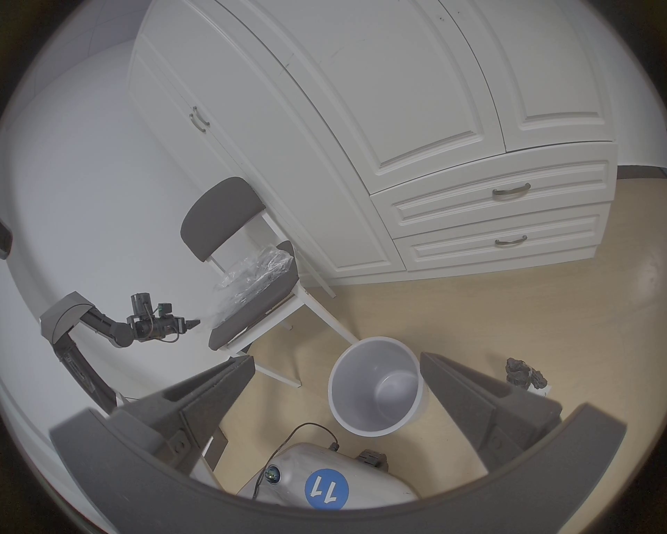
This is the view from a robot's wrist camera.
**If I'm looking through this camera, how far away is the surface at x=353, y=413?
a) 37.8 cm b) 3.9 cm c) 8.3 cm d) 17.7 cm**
a

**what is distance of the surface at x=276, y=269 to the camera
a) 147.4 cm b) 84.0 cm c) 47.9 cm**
c

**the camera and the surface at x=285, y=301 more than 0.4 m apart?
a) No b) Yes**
b

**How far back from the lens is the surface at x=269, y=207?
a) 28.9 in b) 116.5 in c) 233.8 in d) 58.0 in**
a

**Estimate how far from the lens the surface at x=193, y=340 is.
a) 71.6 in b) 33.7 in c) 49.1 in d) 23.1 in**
b

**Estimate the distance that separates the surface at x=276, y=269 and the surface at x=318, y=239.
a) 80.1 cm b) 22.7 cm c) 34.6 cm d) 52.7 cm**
c

